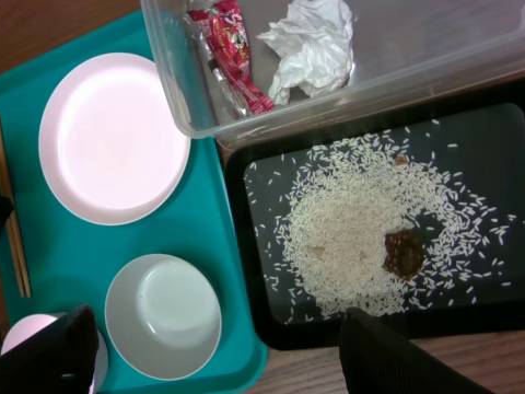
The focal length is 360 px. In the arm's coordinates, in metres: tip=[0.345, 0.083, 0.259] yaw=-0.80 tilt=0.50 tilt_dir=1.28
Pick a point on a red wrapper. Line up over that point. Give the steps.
Red wrapper: pixel (221, 21)
Spot straight below the gripper: (285, 232)
Gap right in the image ~ -0.062 m
Gap up in the image ~ 0.207 m
Image right, in the arm's axes = (cos(yaw), sin(yaw)) = (cos(-0.80), sin(-0.80)) = (0.697, -0.717)
Image up, in the arm's axes = (-sin(yaw), cos(yaw)) = (0.717, 0.697)
Move = gap right * image right + gap up * image up = -0.062 * (0.697, -0.717) + 0.207 * (0.717, 0.697) = (0.105, 0.189) m
Goal = tip + move = (0.345, 0.083) + (0.105, 0.189) = (0.450, 0.272) m
Length of the move = sqrt(0.105**2 + 0.189**2) = 0.216 m
Already lined up (within 0.02 m)? 0.216 >= 0.02, so no
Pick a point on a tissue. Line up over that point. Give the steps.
Tissue: pixel (308, 37)
Spot straight below the gripper: (285, 232)
Gap right in the image ~ 0.021 m
Gap up in the image ~ 0.169 m
Image right, in the arm's axes = (cos(yaw), sin(yaw)) = (cos(-0.80), sin(-0.80)) = (0.697, -0.717)
Image up, in the arm's axes = (-sin(yaw), cos(yaw)) = (0.717, 0.697)
Move = gap right * image right + gap up * image up = 0.021 * (0.697, -0.717) + 0.169 * (0.717, 0.697) = (0.136, 0.103) m
Goal = tip + move = (0.345, 0.083) + (0.136, 0.103) = (0.481, 0.186) m
Length of the move = sqrt(0.136**2 + 0.103**2) = 0.171 m
Already lined up (within 0.02 m)? 0.171 >= 0.02, so no
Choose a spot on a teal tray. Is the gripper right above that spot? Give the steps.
Teal tray: pixel (80, 251)
Spot straight below the gripper: (285, 232)
Gap right in the image ~ -0.238 m
Gap up in the image ~ -0.031 m
Image right, in the arm's axes = (cos(yaw), sin(yaw)) = (cos(-0.80), sin(-0.80)) = (0.697, -0.717)
Image up, in the arm's axes = (-sin(yaw), cos(yaw)) = (0.717, 0.697)
Move = gap right * image right + gap up * image up = -0.238 * (0.697, -0.717) + (-0.031) * (0.717, 0.697) = (-0.188, 0.149) m
Goal = tip + move = (0.345, 0.083) + (-0.188, 0.149) = (0.157, 0.232) m
Length of the move = sqrt((-0.188)**2 + 0.149**2) = 0.240 m
Lined up (within 0.02 m)? 0.240 >= 0.02, so no
